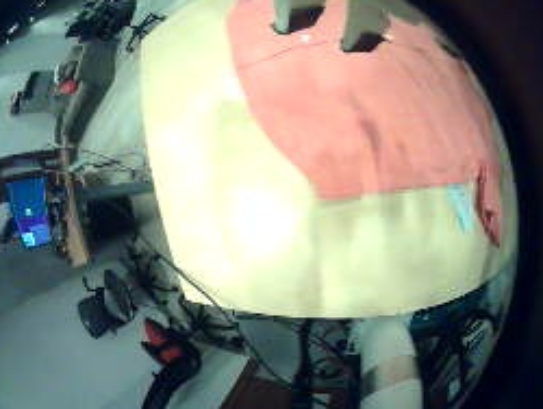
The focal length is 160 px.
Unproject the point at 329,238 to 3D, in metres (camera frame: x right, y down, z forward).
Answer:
(0.081, 0.044, 0.223)

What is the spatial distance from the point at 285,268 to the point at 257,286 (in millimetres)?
63

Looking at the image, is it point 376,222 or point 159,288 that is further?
point 159,288

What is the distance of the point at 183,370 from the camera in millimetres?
649

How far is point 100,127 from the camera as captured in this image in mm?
1393

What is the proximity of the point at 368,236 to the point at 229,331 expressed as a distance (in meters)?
1.635

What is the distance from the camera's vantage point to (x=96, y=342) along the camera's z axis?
53.1 centimetres

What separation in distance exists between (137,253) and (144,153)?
1.186 m

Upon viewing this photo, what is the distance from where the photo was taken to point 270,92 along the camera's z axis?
21.6 centimetres

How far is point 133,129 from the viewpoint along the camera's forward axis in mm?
1208

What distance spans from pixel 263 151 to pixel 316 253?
162mm

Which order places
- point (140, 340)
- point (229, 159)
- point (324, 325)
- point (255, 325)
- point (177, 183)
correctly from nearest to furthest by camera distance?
point (229, 159) < point (177, 183) < point (324, 325) < point (255, 325) < point (140, 340)

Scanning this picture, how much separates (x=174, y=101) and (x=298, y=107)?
0.233 m

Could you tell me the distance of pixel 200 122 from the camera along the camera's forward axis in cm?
24.8

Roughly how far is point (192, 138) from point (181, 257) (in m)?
0.245

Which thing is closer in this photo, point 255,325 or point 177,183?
point 177,183

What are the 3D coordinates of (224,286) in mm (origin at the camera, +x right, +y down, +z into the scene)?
(-84, 156, 276)

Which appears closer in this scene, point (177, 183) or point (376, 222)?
point (376, 222)

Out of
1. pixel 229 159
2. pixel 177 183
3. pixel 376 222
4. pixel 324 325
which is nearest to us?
pixel 376 222

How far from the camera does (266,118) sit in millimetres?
223

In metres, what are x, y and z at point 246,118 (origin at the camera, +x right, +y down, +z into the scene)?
(-0.031, -0.128, 0.230)

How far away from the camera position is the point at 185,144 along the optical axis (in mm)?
260

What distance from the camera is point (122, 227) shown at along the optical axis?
1379 millimetres
